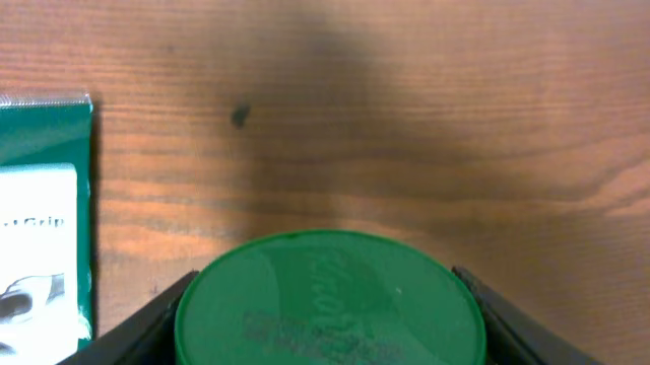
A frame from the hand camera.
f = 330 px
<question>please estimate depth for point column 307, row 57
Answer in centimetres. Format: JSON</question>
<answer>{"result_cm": 22.4}</answer>
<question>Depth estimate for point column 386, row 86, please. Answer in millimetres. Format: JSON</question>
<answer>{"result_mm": 229}</answer>
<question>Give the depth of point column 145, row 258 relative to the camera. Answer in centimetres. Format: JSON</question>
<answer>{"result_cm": 18.1}</answer>
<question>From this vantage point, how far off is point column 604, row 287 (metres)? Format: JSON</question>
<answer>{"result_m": 0.223}</answer>
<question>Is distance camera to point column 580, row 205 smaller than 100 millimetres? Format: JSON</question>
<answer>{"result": false}</answer>
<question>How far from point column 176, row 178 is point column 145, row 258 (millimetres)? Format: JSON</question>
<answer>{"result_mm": 47}</answer>
